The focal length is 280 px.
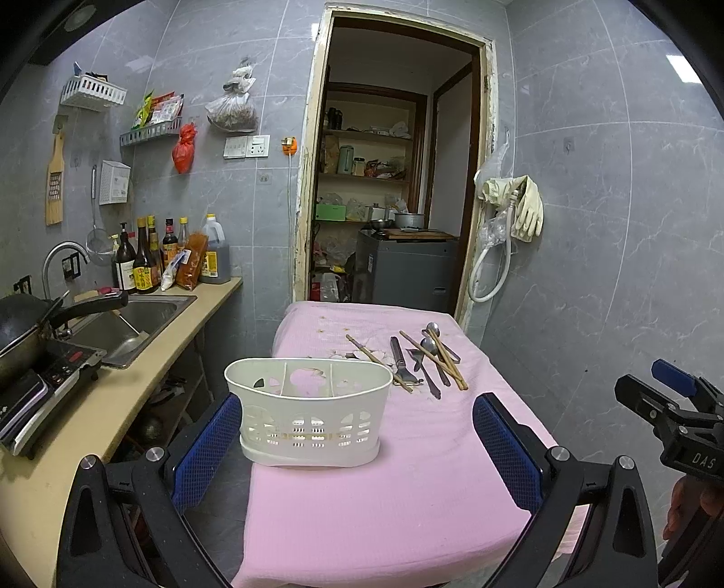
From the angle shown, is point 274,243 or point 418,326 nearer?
point 418,326

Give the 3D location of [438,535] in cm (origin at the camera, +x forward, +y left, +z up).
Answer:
(22.9, -9.0, -24.6)

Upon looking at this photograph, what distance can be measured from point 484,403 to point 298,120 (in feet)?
3.453

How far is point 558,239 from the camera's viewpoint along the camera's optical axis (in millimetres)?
723

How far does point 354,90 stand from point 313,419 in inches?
94.45

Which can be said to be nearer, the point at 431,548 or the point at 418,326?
the point at 431,548

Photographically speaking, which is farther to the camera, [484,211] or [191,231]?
[484,211]

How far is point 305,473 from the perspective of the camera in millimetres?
306

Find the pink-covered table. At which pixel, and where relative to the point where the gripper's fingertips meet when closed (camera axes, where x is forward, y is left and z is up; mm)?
(398, 480), offset (178, -53, -175)

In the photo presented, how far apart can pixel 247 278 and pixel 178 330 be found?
466 millimetres

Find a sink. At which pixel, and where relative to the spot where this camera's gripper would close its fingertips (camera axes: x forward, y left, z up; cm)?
[122, 321], offset (54.0, 76.7, 1.4)

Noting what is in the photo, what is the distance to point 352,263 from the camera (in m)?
1.975

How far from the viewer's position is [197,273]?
852 mm

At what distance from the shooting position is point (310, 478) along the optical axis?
0.985ft

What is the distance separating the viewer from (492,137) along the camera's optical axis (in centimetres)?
87.8

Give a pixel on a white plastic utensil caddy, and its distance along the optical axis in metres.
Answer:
[309, 410], 0.272 metres

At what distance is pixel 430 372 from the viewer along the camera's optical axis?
0.551 meters

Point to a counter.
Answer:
(118, 385)

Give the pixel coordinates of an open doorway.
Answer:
[389,204]

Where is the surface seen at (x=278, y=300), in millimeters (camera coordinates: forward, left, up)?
(1062, 312, 60)

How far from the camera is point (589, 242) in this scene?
0.587 m

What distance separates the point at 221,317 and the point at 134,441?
2.039 feet
